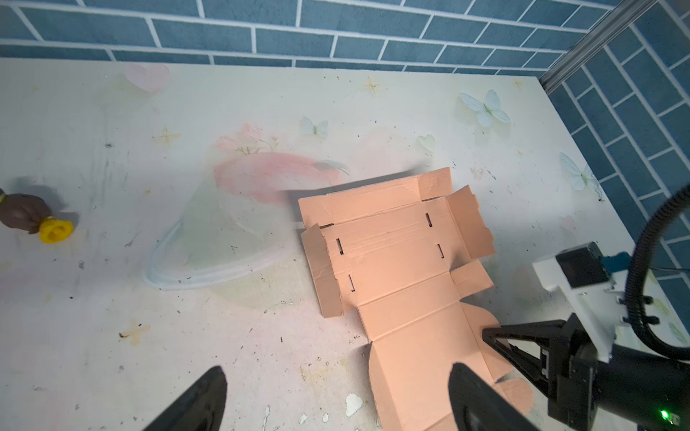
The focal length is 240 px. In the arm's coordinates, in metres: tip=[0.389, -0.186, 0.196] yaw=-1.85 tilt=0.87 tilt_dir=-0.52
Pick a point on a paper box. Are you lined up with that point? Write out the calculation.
Paper box: at (391, 254)
Where the gripper would land, going straight down: (285, 351)
Gap right in the image ≈ 0.133 m
Gap up in the image ≈ 0.110 m
Image right, in the arm's axes = (cos(yaw), sin(yaw)) = (cos(-1.85), sin(-1.85)) = (-0.276, -0.961)
Image up, in the arm's axes = (-sin(yaw), cos(yaw)) = (0.961, -0.276)
Move = gap right × image right + gap up × image up = 0.133 × (-0.276, -0.961) + 0.110 × (0.961, -0.276) = (0.069, -0.158) m
Target = tip + move = (0.389, -0.186) + (0.069, -0.158) = (0.458, -0.344) m
Distance to move = √(0.069² + (-0.158)²) = 0.172 m
Lined up (within 0.02 m)? 0.172 ≥ 0.02, so no
